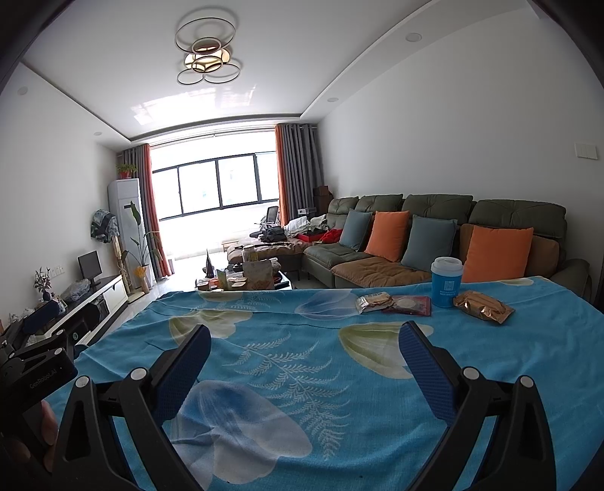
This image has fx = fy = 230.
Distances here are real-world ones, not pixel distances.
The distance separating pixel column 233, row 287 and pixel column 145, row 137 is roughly 3.32 metres.
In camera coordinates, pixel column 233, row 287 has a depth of 1.07 metres.
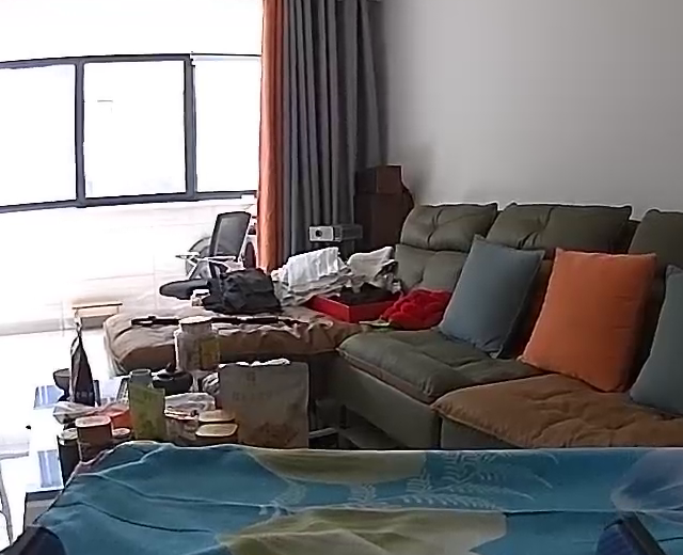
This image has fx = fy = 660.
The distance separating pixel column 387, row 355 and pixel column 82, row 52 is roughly 3.83 metres.
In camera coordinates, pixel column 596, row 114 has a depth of 2.39 metres.
